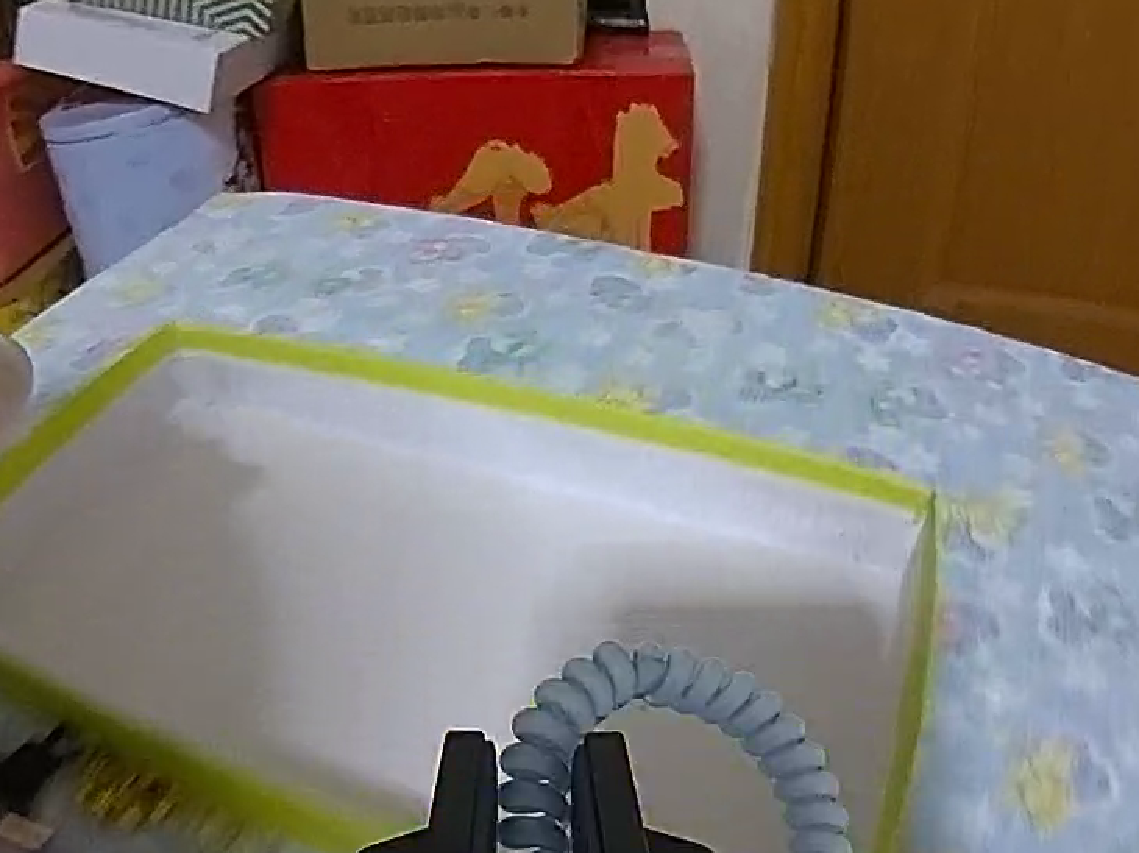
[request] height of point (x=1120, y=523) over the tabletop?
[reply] About 0.0 centimeters
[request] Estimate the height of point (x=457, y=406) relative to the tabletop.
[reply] About 2.1 centimeters
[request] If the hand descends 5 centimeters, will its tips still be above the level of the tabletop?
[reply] Yes
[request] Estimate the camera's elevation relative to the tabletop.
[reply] About 20.4 centimeters
